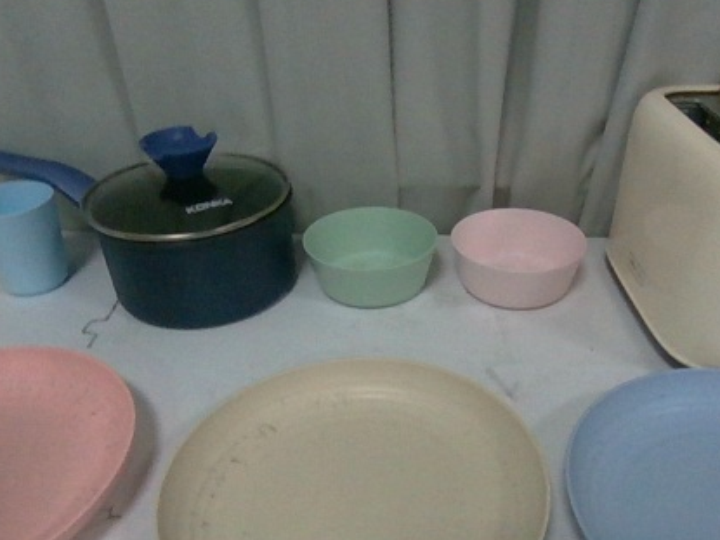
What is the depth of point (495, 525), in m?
0.38
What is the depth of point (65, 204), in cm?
59.1
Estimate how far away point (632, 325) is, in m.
0.57
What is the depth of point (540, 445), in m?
0.40
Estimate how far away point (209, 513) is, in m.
0.39
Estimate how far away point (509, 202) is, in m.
0.66
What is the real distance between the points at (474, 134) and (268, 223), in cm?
21.1
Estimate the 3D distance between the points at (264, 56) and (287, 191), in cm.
11.4
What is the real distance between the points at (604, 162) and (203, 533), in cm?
47.3
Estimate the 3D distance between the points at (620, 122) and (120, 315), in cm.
46.1
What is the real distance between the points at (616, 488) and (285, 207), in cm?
34.0
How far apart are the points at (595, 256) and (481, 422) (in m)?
0.27
